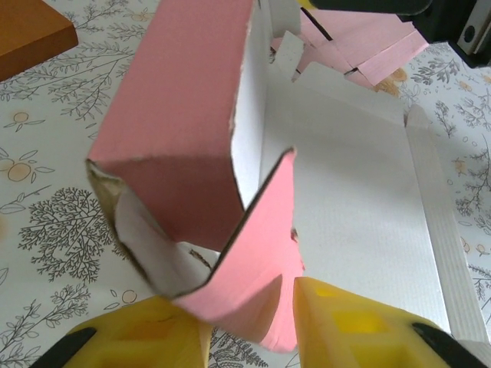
in-plane offset from the tool axis to the wooden block located at column 36, row 34: 6 inches to the left / 3 inches up
the wooden block located at column 36, row 34 axial distance ahead of gripper: 7 inches
